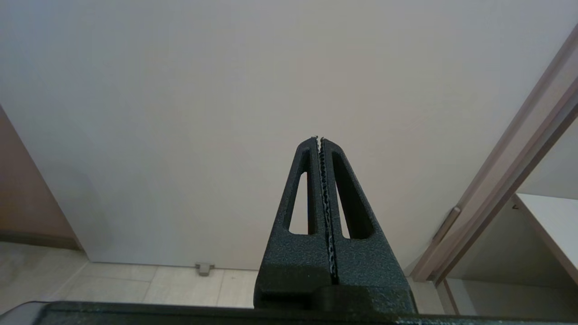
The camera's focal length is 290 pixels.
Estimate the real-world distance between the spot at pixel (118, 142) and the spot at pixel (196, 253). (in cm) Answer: 38.6
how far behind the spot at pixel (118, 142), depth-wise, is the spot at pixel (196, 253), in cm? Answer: 23.8
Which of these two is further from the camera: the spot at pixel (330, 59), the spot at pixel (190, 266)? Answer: spot at pixel (190, 266)
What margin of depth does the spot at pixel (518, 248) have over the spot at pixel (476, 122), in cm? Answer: 18.6
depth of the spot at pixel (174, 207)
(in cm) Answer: 69.7
